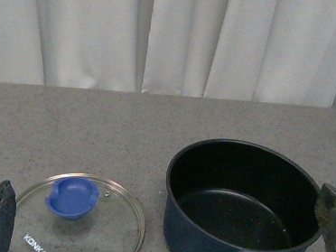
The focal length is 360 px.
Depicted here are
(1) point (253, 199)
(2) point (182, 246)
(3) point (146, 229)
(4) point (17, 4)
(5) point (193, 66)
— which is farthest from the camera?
(5) point (193, 66)

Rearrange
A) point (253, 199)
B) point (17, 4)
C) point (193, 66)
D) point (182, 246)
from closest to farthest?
point (182, 246) → point (253, 199) → point (17, 4) → point (193, 66)

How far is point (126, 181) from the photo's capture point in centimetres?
50.9

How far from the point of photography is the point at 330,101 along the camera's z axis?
0.772 meters

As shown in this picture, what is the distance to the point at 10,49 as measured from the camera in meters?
0.664

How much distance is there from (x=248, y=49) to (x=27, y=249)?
19.87 inches

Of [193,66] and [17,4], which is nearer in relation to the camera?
[17,4]

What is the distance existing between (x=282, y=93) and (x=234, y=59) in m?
0.133

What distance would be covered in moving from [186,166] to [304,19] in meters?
0.386

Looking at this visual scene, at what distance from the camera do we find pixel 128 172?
20.65 inches

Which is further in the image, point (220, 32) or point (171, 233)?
point (220, 32)

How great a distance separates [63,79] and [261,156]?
431mm

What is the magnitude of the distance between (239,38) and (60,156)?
0.378 meters

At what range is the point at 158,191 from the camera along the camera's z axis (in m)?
0.500

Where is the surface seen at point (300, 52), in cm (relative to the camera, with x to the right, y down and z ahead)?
(24.4, -13.6, 69.8)

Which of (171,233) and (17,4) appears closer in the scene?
(171,233)

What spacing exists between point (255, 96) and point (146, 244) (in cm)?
43.5

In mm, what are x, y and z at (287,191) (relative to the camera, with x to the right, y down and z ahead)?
(144, 79, 453)

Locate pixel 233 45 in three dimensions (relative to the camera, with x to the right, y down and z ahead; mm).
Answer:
(117, -146, 671)

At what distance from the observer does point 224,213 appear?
471mm

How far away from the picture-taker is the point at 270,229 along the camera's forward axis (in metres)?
0.459

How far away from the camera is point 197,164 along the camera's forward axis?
465 mm

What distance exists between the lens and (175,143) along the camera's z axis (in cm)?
60.1
